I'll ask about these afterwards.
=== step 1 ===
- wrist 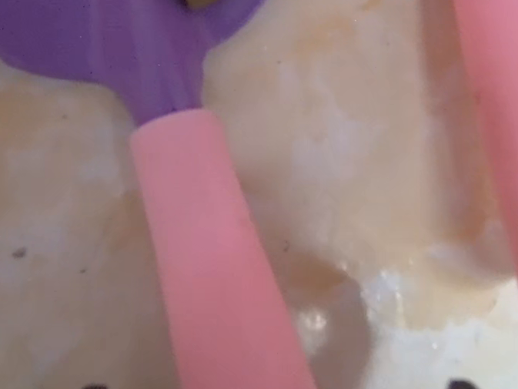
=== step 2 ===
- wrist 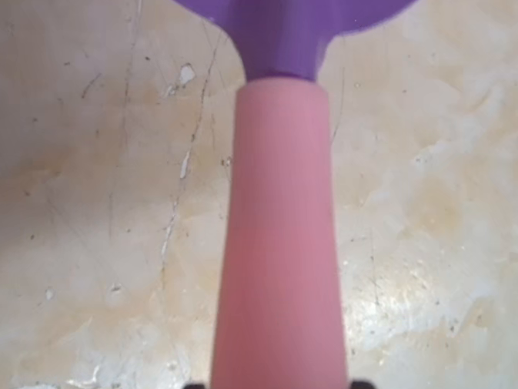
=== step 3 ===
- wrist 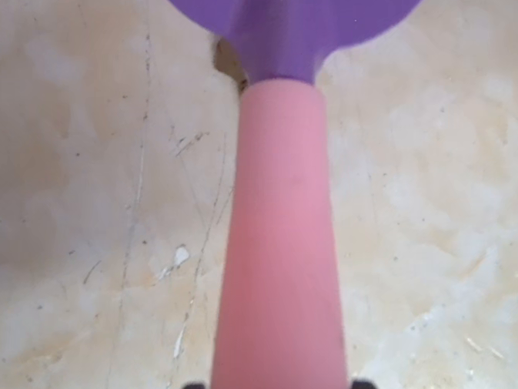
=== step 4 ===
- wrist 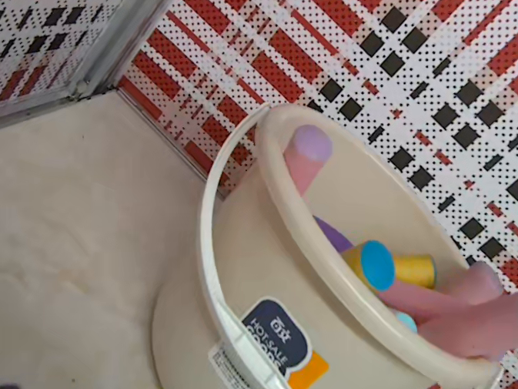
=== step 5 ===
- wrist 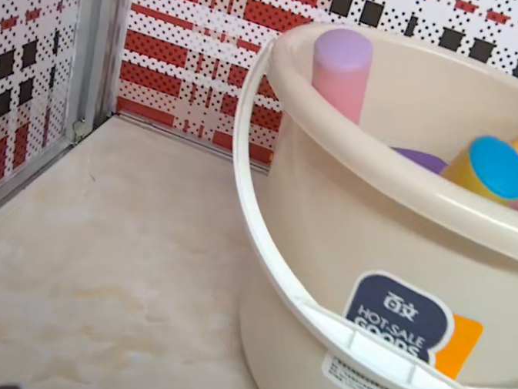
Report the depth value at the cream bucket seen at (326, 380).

25.9 cm

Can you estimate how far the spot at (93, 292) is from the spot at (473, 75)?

28.8 cm

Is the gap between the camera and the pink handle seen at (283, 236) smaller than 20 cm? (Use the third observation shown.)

Yes

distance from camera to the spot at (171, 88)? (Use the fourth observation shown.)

62.8 cm

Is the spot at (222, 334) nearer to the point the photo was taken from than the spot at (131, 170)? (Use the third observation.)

Yes

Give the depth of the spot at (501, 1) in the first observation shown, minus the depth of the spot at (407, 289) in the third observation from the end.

-14.4 cm

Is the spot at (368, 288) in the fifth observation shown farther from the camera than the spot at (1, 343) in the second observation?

Yes

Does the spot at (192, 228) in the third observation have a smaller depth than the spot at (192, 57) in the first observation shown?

No

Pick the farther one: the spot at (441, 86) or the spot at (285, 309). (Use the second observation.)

The spot at (441, 86)

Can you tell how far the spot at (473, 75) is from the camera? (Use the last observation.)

34.5 cm

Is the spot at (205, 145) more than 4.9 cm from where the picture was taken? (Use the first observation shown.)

Yes

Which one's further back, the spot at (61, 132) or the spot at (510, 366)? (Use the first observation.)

The spot at (510, 366)

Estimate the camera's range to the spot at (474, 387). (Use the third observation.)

24.4 cm

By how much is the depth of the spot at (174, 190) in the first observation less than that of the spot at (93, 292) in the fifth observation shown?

25.7 cm

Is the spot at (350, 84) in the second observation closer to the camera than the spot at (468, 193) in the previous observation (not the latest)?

Yes

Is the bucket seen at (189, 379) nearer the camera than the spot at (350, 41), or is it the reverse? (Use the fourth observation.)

The bucket seen at (189, 379)

